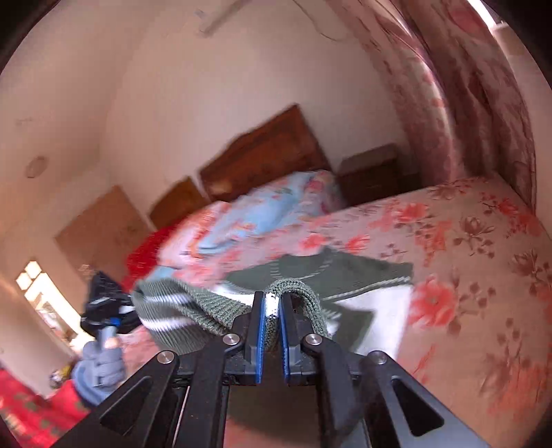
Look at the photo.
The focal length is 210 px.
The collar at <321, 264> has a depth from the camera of 0.37 m.
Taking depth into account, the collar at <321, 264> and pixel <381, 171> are 1.16 m apart.
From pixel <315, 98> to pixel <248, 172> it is 0.97 m.
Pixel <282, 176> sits 1.84 m from the camera.
